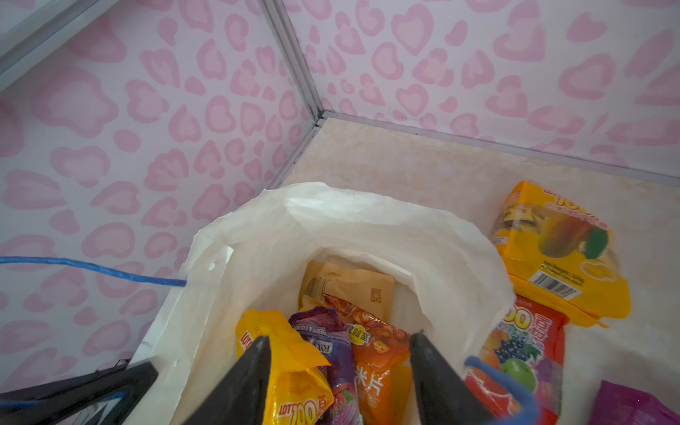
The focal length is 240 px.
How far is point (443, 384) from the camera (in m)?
0.067
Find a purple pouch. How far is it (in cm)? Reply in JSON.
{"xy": [317, 323], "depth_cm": 28.2}
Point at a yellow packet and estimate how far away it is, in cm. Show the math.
Pixel: (553, 242)
Opposite edges: (542, 304), (589, 213)
Size in the image = √((589 − 542)² + (304 − 213)²) = 102 px
Real size ≈ 13.1 cm
Depth = focal length × real size / size in the image = 240 × 13.1 / 102 = 30.8 cm
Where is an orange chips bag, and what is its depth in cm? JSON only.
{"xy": [379, 340], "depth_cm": 27.1}
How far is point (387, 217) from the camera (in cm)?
20.1
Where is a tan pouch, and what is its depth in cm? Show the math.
Pixel: (362, 287)
Opposite edges: (302, 284), (393, 297)
Size in the image = √((393 − 302)² + (297 − 284)²) = 92 px
Real size ≈ 14.9 cm
Depth = focal length × real size / size in the image = 240 × 14.9 / 92 = 38.9 cm
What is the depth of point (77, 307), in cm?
41.7
